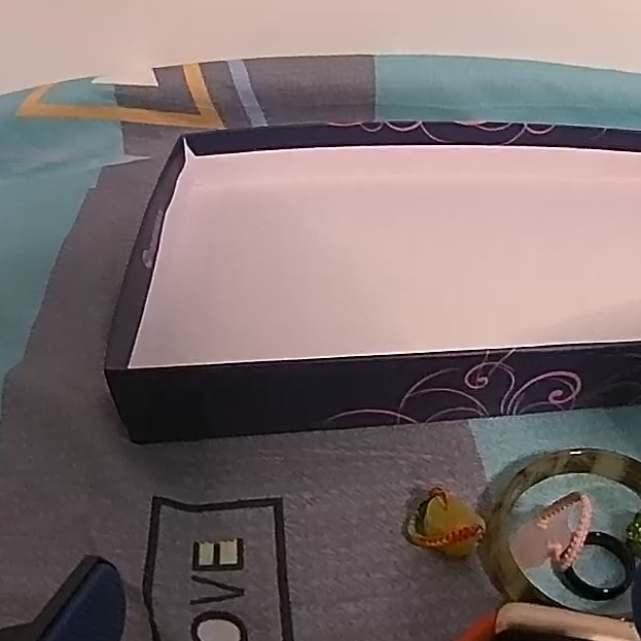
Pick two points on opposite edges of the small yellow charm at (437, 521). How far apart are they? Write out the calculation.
Real size: about 2.0 cm
Endpoints: (415, 507), (475, 546)
Size in the image = sqrt((475 - 415)^2 + (546 - 507)^2) = 72 px
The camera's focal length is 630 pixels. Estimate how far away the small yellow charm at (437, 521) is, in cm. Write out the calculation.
Distance = focal length * real size / size in the image = 630 * 2.0 / 72 = 17.5 cm
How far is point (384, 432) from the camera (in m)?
0.204
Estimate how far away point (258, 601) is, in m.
0.160
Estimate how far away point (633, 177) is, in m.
0.347
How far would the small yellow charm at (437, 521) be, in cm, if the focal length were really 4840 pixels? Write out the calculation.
Distance = focal length * real size / size in the image = 4840 * 2.0 / 72 = 134.4 cm
